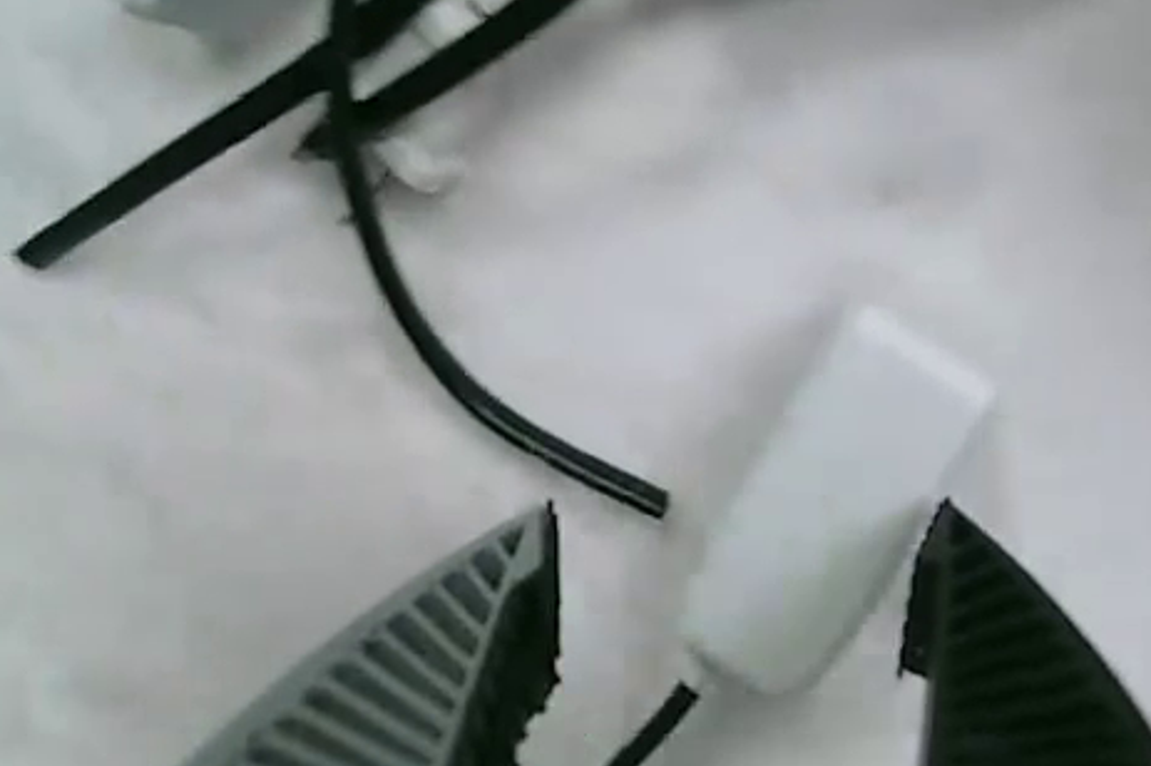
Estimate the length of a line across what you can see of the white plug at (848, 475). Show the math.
Actual size ≈ 5.6 cm
Edge pixels: (724, 674), (932, 343)
Size in the image = √((932 − 724)² + (674 − 343)²) = 391 px
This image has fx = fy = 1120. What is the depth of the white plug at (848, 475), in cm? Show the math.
Distance from the camera = focal length × actual size / size in the image = 1120 × 5.6 / 391 = 16.0 cm
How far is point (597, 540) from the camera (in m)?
0.169
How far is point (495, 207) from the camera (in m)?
0.166
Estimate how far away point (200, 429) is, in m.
0.186
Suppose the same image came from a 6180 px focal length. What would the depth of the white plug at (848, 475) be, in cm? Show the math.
Distance from the camera = focal length × actual size / size in the image = 6180 × 5.6 / 391 = 88.5 cm
